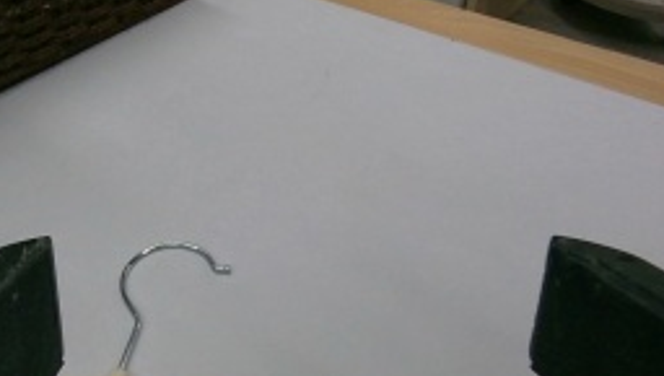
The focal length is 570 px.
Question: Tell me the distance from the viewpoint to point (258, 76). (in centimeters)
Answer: 40.2 cm.

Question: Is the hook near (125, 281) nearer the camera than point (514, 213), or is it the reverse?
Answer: The hook near (125, 281).

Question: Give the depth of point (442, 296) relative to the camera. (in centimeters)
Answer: 26.7 cm.

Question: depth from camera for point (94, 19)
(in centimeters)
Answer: 41.3 cm.

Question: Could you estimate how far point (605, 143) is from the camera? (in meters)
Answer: 0.362 m.

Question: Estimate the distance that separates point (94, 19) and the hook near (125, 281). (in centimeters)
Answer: 24.4 cm.

